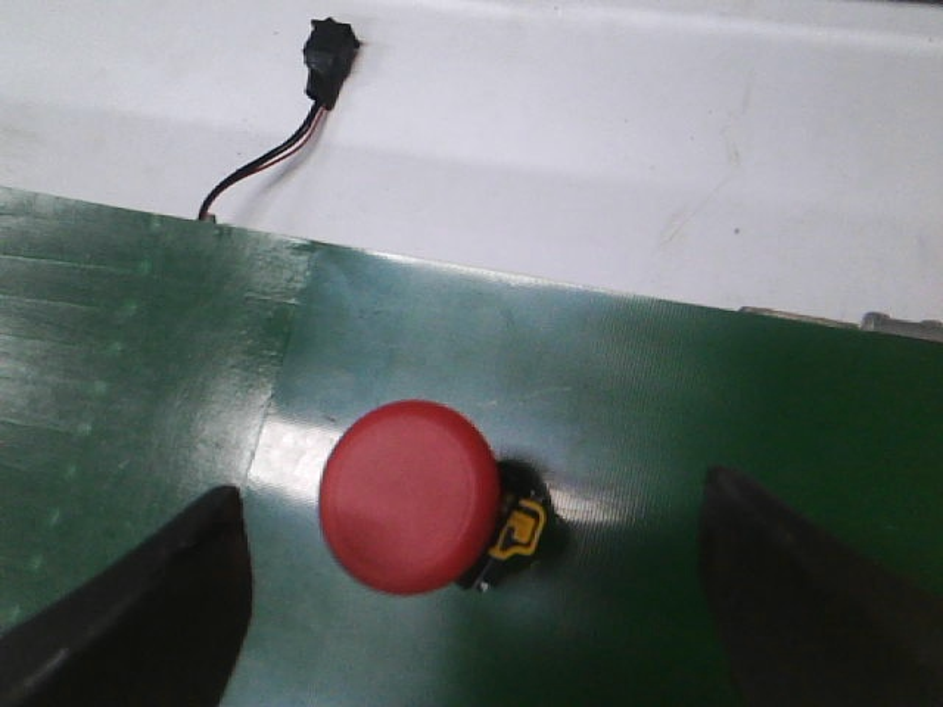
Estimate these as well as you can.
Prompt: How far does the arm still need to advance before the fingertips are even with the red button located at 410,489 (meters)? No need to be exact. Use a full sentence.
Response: Counting only the direction the gripper points, the red button located at 410,489 is ahead of the jaw tips by 0.02 m.

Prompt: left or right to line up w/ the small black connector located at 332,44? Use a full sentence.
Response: The side of the gripper that the small black connector located at 332,44 is on is the left.

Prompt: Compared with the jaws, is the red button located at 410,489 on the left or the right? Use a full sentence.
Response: With the gripper as reference, the red button located at 410,489 sits to the left.

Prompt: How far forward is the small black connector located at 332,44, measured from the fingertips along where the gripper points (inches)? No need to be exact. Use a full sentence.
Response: In the gripper's forward direction, the gap from the tips to the small black connector located at 332,44 measures 11 in.

